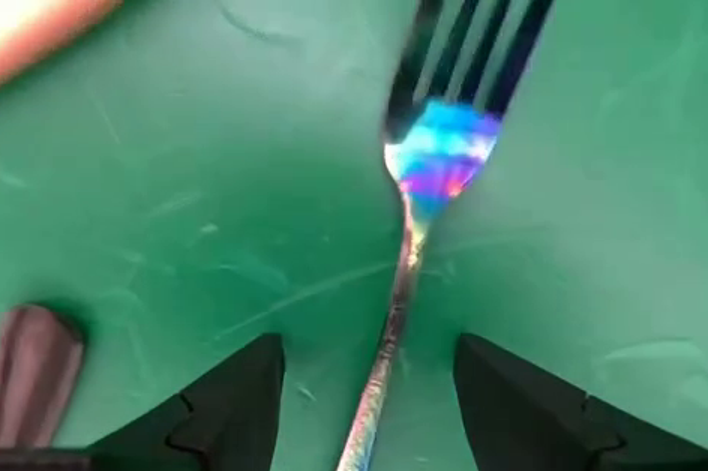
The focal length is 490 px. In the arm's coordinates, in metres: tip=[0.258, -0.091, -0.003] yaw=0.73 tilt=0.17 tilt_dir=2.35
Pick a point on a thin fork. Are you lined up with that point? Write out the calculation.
Thin fork: at (399, 300)
Spot straight below the gripper: (362, 348)
Error right in the picture ≈ 0.008 m
Error up in the picture ≈ 0.012 m
Picture right, in the arm's axes = (cos(yaw), sin(yaw)) = (cos(0.73), sin(0.73)) = (0.745, 0.667)
Picture up, in the arm's axes = (-sin(yaw), cos(yaw)) = (-0.667, 0.745)
Move = error right * picture right + error up * picture up = 0.008 * (0.745, 0.667) + 0.012 * (-0.667, 0.745) = (-0.002, 0.014) m
Goal = tip + move = (0.258, -0.091) + (-0.002, 0.014) = (0.256, -0.077) m
Length of the move = sqrt((-0.002)^2 + 0.014^2) = 0.014 m
Lined up (within 0.02 m)? 0.014 < 0.02, so yes
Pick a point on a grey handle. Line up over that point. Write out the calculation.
Grey handle: at (27, 372)
Spot straight below the gripper: (362, 348)
Error right in the picture ≈ -0.078 m
Error up in the picture ≈ -0.006 m
Picture right, in the arm's axes = (cos(yaw), sin(yaw)) = (cos(0.73), sin(0.73)) = (0.745, 0.667)
Picture up, in the arm's axes = (-sin(yaw), cos(yaw)) = (-0.667, 0.745)
Move = error right * picture right + error up * picture up = -0.078 * (0.745, 0.667) + (-0.006) * (-0.667, 0.745) = (-0.054, -0.056) m
Goal = tip + move = (0.258, -0.091) + (-0.054, -0.056) = (0.204, -0.147) m
Length of the move = sqrt((-0.054)^2 + (-0.056)^2) = 0.078 m
Lined up to begin with (within 0.02 m)? 0.078 >= 0.02, so no
